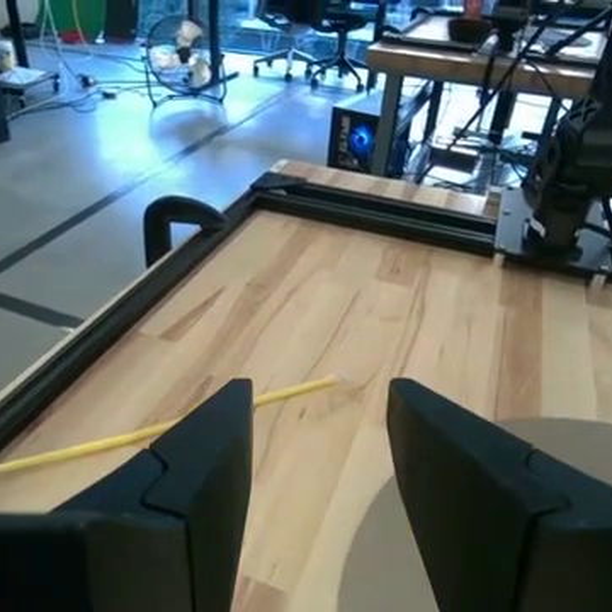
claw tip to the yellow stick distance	326 mm.
